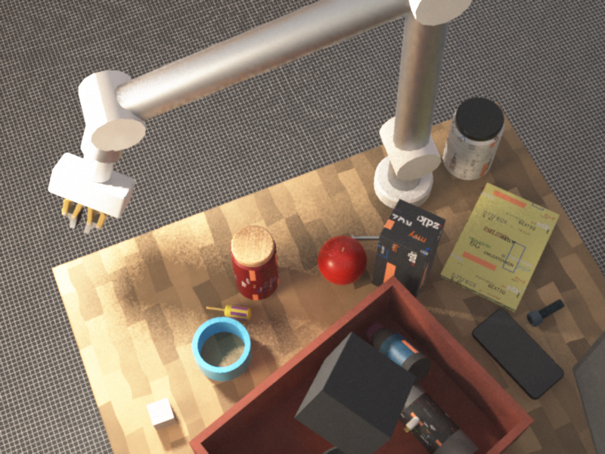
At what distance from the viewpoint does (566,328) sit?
1.52 m

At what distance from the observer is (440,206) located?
162.5cm

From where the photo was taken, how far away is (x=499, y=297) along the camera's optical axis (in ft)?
5.05

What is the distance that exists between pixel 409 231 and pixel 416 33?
31.8cm

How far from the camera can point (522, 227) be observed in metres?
1.59

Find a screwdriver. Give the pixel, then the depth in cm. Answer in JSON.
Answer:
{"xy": [235, 312], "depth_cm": 152.0}

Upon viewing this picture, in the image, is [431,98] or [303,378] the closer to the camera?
[431,98]

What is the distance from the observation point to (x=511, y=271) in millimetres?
1559

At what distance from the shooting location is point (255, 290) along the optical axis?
150.3 centimetres

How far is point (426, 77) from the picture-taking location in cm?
129.2

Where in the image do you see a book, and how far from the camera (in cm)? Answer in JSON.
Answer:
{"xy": [500, 247], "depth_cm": 157.8}

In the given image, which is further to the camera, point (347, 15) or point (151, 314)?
point (151, 314)

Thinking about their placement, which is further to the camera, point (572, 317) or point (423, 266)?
point (572, 317)

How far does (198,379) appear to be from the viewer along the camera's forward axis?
149.1 centimetres

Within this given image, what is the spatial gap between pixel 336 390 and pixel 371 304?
8.38 inches

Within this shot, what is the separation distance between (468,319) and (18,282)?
4.684ft

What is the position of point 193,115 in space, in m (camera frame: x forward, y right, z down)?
(2.736, -0.323, -0.330)

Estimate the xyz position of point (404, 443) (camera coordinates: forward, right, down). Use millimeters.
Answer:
(1442, 160, 337)

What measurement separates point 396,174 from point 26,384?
1.33 metres
